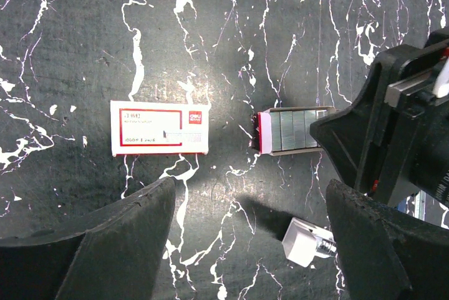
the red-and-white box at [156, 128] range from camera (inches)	7.7
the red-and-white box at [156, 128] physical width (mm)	36
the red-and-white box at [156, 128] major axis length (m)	0.068
